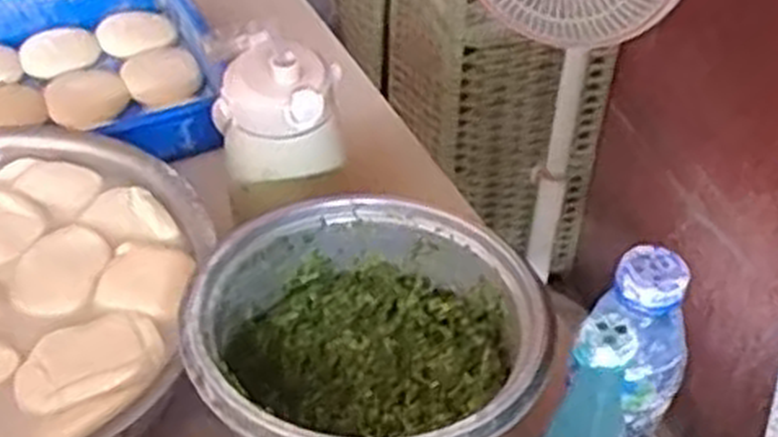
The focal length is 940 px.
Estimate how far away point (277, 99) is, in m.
0.76
